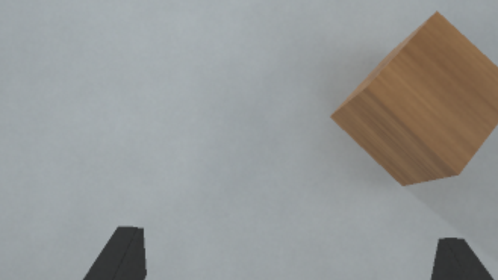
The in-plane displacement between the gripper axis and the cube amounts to 6.0 cm right and 4.1 cm up.
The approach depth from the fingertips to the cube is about 4.7 cm.
